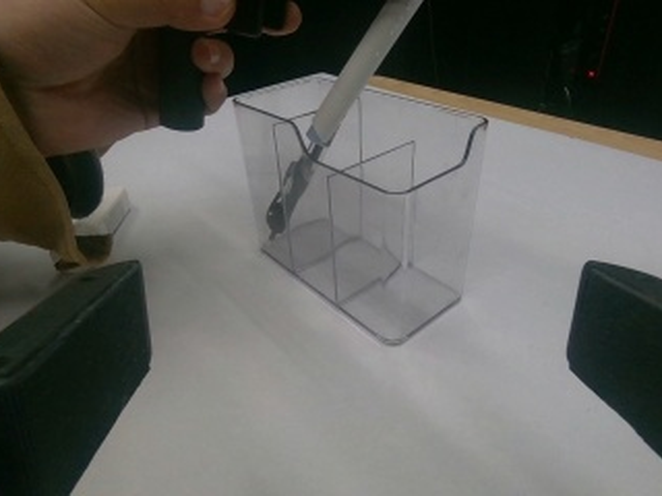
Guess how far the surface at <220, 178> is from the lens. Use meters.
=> 0.404 meters
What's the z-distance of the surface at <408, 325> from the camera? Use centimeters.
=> 22.6 centimeters
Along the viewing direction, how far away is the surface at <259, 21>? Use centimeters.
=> 21.1 centimeters
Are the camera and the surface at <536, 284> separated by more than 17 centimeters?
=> Yes
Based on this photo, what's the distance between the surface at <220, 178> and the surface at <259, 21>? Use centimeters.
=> 20.9 centimeters
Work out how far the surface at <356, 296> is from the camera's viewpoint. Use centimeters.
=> 23.2 centimeters
